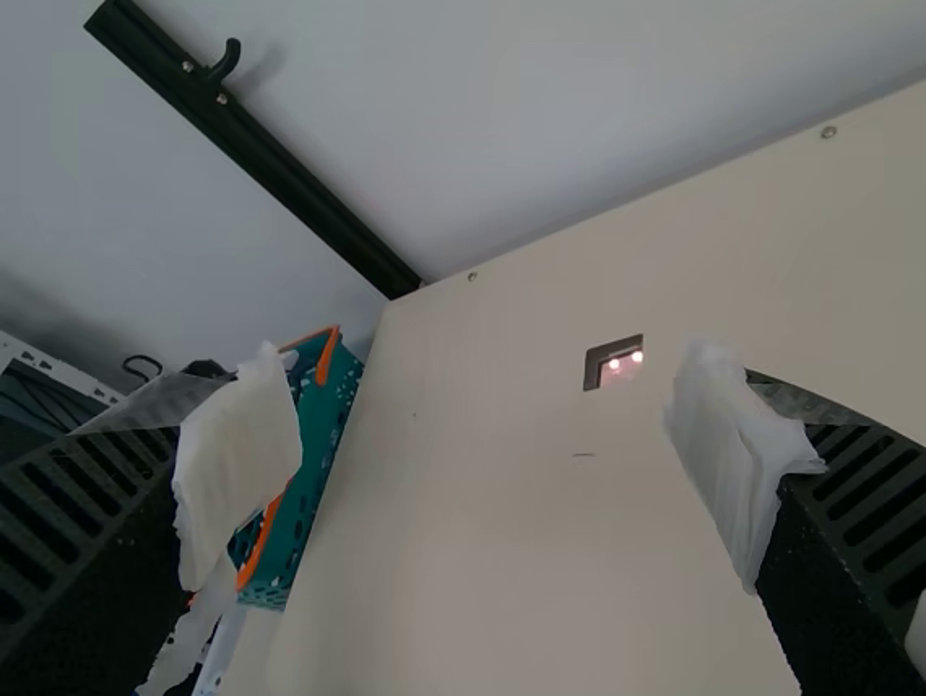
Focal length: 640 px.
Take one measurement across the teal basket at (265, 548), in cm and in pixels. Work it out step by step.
Real span ≈ 36.4 cm
Edges: (255, 604), (331, 329)
Span in pixels = sqrt((331 - 255)^2 + (604 - 329)^2) = 285 px
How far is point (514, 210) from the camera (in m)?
0.816
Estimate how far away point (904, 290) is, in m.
0.472
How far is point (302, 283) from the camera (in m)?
0.985
